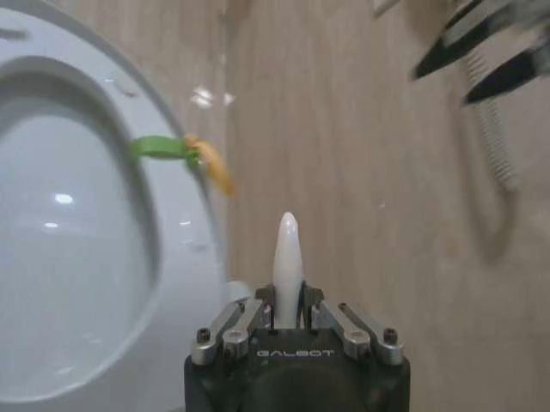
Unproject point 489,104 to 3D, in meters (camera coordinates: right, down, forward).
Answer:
(0.332, -0.123, 0.429)

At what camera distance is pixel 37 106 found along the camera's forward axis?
0.356 m

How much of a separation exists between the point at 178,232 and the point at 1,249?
0.173 metres

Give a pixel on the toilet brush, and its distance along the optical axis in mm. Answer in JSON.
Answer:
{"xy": [286, 258], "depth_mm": 206}

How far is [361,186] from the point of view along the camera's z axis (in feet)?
1.940

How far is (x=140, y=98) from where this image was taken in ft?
1.415

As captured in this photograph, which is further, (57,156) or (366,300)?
(366,300)

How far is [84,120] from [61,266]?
166mm

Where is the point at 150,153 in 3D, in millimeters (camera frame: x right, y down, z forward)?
(-176, -59, 387)

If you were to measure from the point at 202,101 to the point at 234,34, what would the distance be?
252mm

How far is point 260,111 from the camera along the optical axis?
2.800 ft

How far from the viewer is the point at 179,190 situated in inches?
15.52

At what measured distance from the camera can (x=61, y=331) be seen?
11.66 inches

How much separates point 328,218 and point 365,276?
0.131 metres

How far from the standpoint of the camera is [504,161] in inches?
16.15

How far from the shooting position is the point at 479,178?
0.449m

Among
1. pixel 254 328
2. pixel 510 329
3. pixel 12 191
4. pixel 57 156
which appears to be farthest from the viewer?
pixel 510 329

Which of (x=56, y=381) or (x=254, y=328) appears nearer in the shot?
(x=254, y=328)
